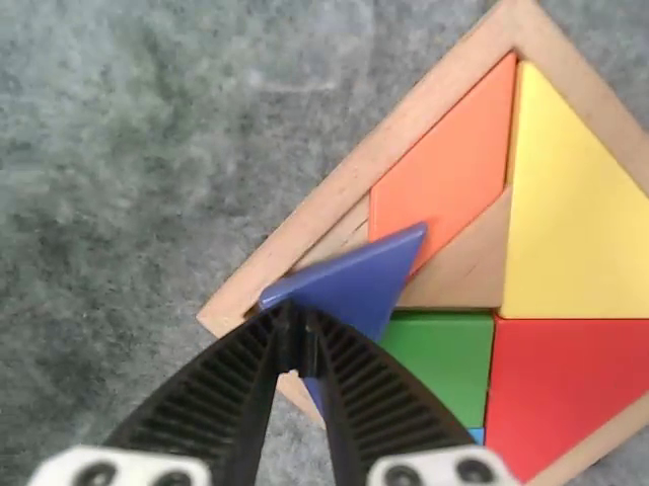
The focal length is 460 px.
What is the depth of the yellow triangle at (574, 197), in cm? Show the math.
Real size ~ 5.7 cm
Endpoints: (574, 112), (574, 318)
Size in the image = 318 - 112 = 206 px
Depth = focal length * real size / size in the image = 460 * 5.7 / 206 = 12.7 cm
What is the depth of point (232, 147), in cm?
12.9
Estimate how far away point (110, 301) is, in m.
0.143
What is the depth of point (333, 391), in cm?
9.4
